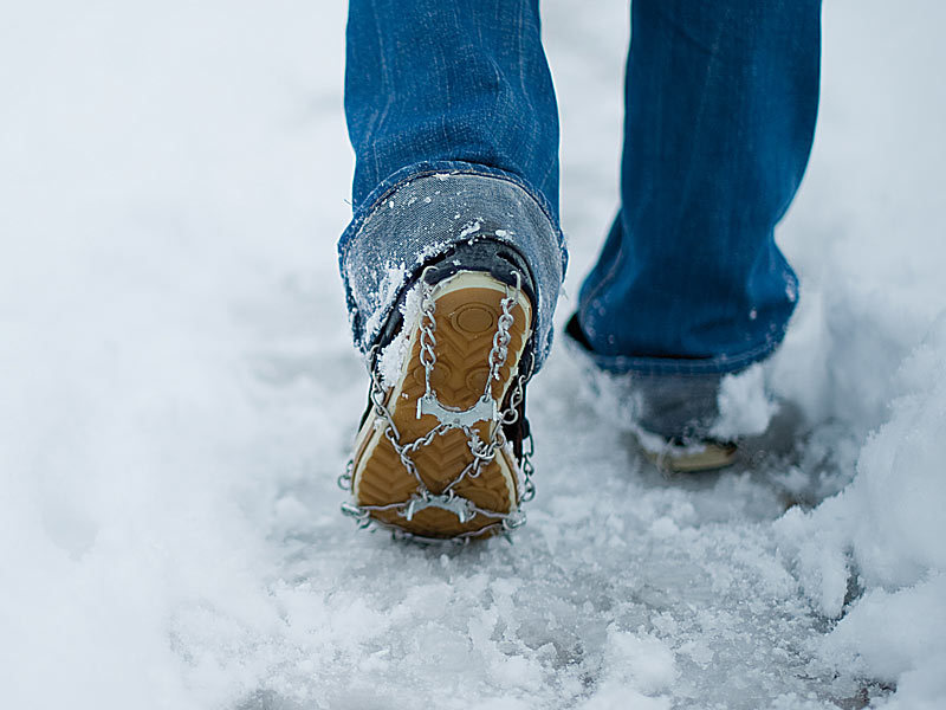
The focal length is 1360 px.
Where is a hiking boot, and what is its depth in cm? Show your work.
Location: (451, 402)
Endpoints: (420, 537), (484, 239)
Size in the image = √((484 - 420)² + (537 - 239)²) = 305 px
Physical size ≈ 19.4 cm
Distance = focal length × physical size / size in the image = 1360 × 19.4 / 305 = 86.5 cm
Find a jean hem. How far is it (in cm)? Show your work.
Location: (435, 230)
Endpoints: (338, 253), (556, 220)
Size in the image = √((556 - 338)² + (253 - 220)²) = 220 px
Physical size ≈ 13.4 cm
Distance = focal length × physical size / size in the image = 1360 × 13.4 / 220 = 82.8 cm
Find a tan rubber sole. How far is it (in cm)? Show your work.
Location: (452, 392)
Endpoints: (414, 534), (483, 273)
Size in the image = √((483 - 414)² + (534 - 273)²) = 270 px
Physical size ≈ 17.2 cm
Distance = focal length × physical size / size in the image = 1360 × 17.2 / 270 = 86.6 cm
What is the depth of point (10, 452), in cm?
95.7
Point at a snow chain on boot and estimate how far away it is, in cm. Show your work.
Location: (452, 423)
Endpoints: (423, 541), (516, 273)
Size in the image = √((516 - 423)² + (541 - 273)²) = 284 px
Physical size ≈ 18.4 cm
Distance = focal length × physical size / size in the image = 1360 × 18.4 / 284 = 88.1 cm
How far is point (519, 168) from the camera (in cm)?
85.4
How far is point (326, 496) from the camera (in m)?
1.054
